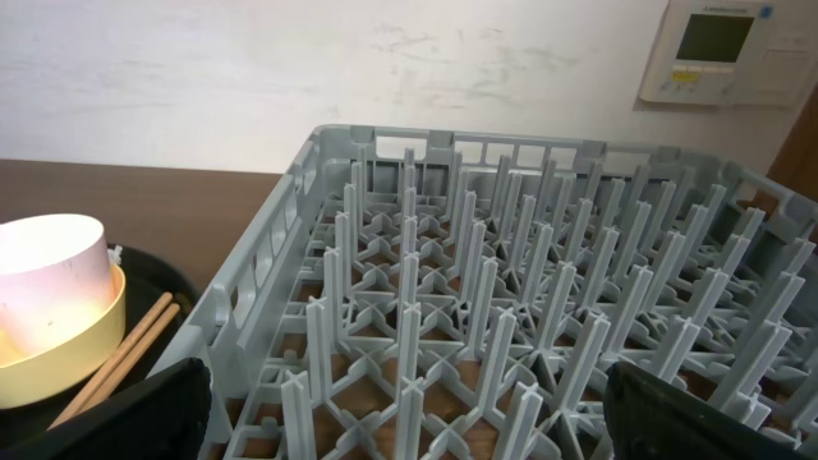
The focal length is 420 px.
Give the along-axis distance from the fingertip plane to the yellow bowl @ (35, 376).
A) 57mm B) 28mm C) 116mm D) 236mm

C) 116mm

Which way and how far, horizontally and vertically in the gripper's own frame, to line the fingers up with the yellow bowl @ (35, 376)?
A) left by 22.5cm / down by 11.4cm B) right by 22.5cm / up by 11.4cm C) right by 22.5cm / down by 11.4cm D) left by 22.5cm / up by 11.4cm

A) left by 22.5cm / down by 11.4cm

